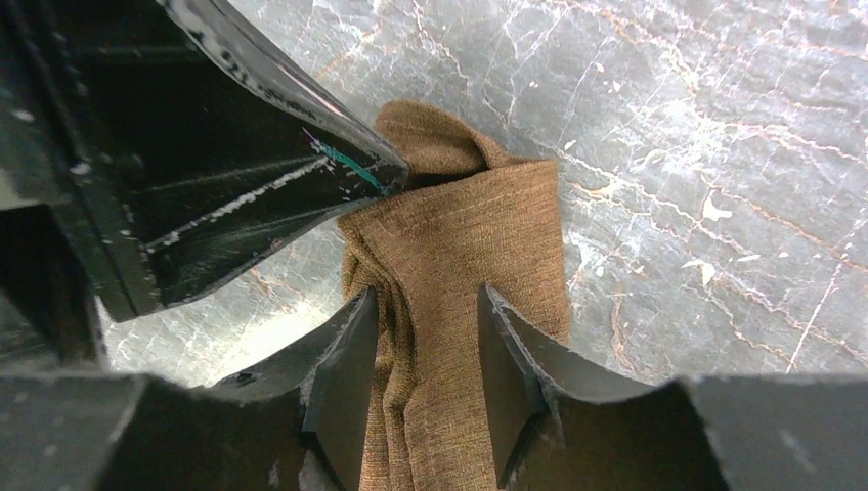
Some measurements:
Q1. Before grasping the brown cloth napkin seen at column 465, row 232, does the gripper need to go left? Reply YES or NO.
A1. NO.

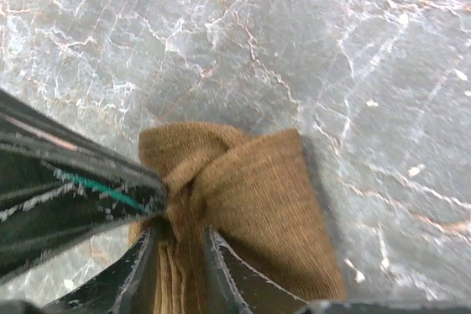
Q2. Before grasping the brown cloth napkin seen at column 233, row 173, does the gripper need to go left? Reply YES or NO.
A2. NO.

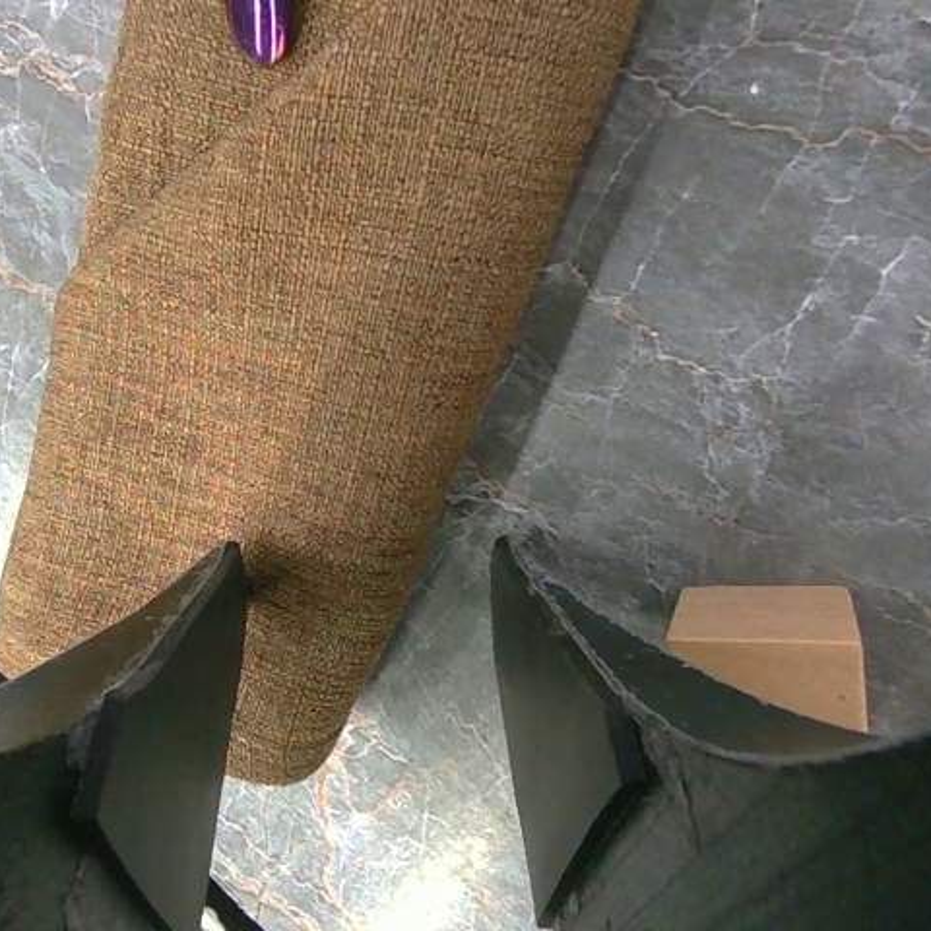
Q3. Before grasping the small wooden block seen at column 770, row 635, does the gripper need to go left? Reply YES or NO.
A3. NO.

